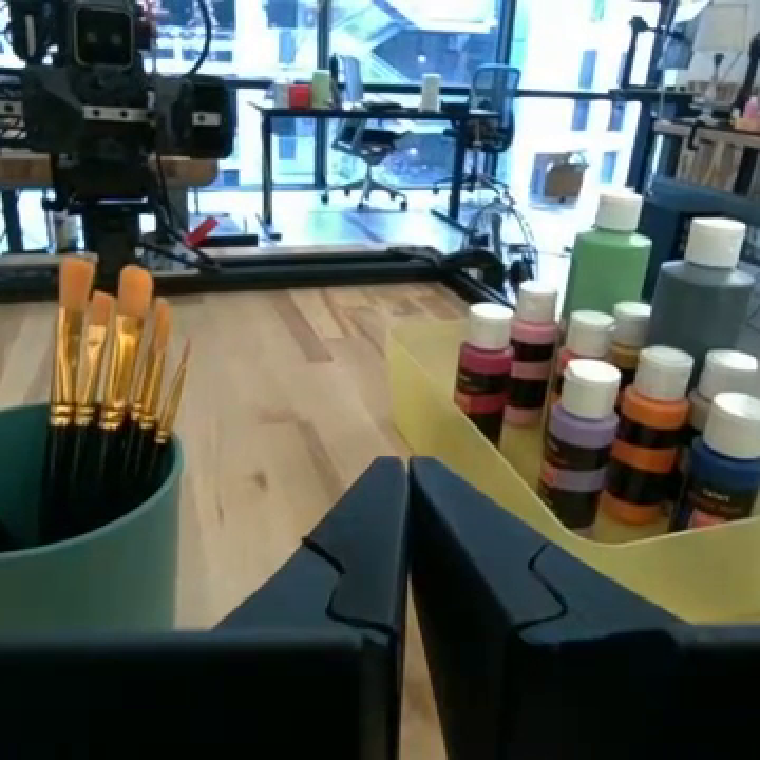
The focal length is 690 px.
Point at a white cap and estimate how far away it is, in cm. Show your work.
Location: (742, 421)
Edge pixels: (729, 457), (751, 395)
Size in pixels = √((751 - 729)² + (457 - 395)²) = 66 px
Physical size ≈ 3.0 cm
Depth = focal length · physical size / size in pixels = 690 · 3.0 / 66 = 31.4 cm
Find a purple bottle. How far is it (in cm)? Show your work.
Location: (581, 423)
Edge pixels: (547, 436), (608, 450)
Size in pixels = √((608 - 547)² + (450 - 436)²) = 63 px
Physical size ≈ 3.4 cm
Depth = focal length · physical size / size in pixels = 690 · 3.4 / 63 = 37.2 cm
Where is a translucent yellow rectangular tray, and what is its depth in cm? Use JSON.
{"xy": [750, 568], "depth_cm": 30.8}
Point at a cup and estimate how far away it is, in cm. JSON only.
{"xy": [89, 583], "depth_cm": 18.3}
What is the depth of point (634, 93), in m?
4.168
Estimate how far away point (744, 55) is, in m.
3.451
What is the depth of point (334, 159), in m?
5.067
